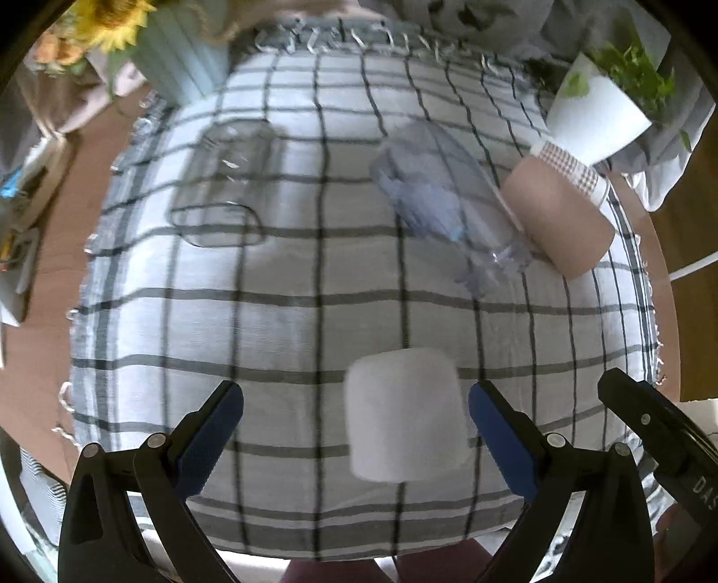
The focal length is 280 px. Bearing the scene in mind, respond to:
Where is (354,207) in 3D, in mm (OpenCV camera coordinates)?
(-1, -77, 208)

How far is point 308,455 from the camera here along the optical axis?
0.539 feet

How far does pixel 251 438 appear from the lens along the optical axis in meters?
0.163

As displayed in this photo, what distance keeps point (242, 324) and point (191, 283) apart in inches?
2.15

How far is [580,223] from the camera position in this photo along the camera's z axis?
0.161 m

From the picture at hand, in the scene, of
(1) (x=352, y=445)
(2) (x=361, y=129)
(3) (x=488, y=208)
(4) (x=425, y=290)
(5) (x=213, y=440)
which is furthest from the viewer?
(2) (x=361, y=129)

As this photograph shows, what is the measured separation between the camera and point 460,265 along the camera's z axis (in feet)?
0.546

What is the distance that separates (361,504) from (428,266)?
0.600 ft

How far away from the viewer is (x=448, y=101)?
258mm

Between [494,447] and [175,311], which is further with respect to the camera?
[175,311]

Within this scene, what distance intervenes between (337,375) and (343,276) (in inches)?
2.70

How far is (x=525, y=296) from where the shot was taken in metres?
0.205

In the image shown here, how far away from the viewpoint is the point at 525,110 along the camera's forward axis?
28.2cm

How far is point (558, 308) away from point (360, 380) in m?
0.193

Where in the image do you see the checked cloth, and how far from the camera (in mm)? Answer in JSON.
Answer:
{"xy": [287, 314], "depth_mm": 185}

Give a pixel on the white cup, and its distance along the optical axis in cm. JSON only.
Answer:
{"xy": [404, 414], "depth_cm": 17.3}

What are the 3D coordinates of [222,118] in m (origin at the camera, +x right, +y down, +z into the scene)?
(-0.145, -0.202, 0.223)

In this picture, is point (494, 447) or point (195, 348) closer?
point (494, 447)

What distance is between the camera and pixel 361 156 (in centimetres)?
22.2
